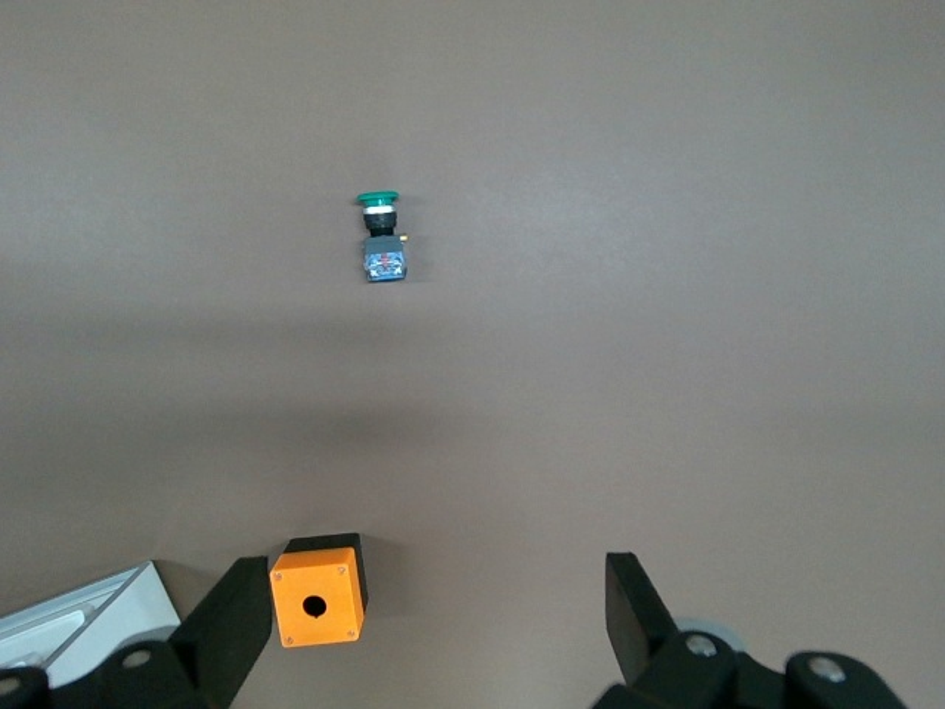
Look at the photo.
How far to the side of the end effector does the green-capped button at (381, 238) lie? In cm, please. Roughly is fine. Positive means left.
+7

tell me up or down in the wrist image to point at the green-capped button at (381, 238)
up

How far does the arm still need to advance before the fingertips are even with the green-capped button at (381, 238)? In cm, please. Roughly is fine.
36

